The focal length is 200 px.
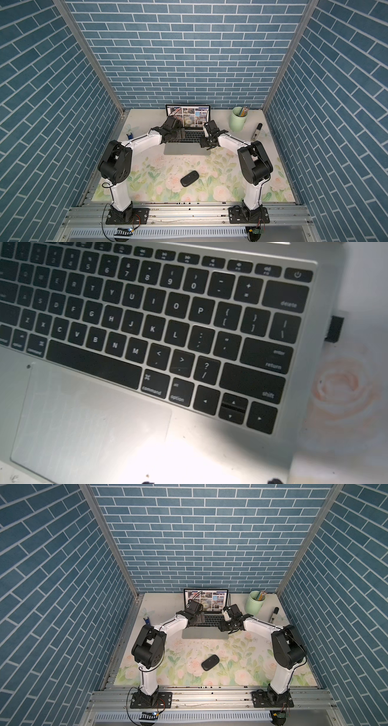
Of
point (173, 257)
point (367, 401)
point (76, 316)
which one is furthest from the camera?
point (76, 316)

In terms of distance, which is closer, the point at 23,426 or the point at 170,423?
the point at 170,423

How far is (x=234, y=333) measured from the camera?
5.32 inches

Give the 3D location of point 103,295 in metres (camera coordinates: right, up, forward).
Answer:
(-0.072, 0.050, 0.168)

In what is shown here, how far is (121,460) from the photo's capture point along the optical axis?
15.3 centimetres

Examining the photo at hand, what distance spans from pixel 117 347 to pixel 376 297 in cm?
18.0

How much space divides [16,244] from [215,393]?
0.749ft

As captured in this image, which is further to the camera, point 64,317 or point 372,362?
point 64,317

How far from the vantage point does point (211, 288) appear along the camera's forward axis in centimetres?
14.2

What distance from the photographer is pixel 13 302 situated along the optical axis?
0.649 feet

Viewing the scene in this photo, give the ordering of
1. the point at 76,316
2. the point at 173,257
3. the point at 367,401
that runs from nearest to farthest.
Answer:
1. the point at 367,401
2. the point at 173,257
3. the point at 76,316

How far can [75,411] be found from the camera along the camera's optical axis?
0.168 metres

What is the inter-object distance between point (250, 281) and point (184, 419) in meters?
0.101

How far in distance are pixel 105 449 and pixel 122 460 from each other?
0.69 inches

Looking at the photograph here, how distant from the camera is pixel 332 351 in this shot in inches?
4.77

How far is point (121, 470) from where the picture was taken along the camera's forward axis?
15.2 cm

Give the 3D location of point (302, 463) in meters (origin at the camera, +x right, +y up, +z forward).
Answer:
(0.070, -0.061, 0.120)

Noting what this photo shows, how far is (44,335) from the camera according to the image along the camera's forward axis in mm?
185

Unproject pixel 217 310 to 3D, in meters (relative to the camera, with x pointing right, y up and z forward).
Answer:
(0.017, 0.033, 0.139)

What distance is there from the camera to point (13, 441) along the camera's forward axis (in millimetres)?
187

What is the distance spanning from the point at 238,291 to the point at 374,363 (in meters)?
0.094

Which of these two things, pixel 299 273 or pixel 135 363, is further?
pixel 135 363

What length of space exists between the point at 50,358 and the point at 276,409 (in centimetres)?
18.9
